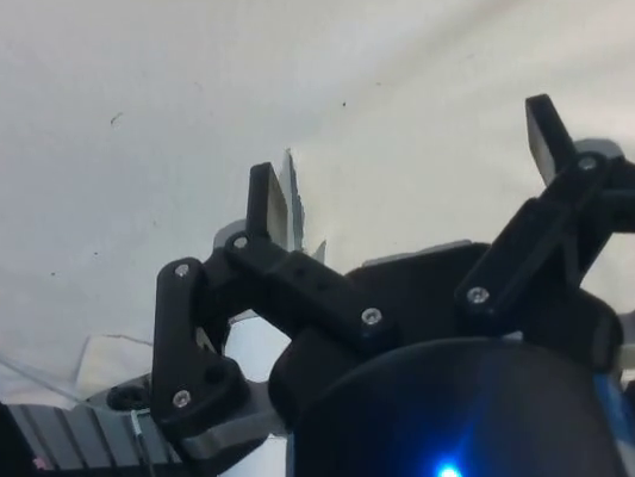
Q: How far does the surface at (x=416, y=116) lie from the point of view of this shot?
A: 63.3 cm.
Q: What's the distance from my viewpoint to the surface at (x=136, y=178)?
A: 66.7 cm.
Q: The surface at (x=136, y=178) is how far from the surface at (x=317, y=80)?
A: 19.4 cm.
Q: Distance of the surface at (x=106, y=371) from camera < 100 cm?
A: Yes.
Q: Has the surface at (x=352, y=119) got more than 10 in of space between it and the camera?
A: Yes.
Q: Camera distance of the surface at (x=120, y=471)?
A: 104.2 cm.
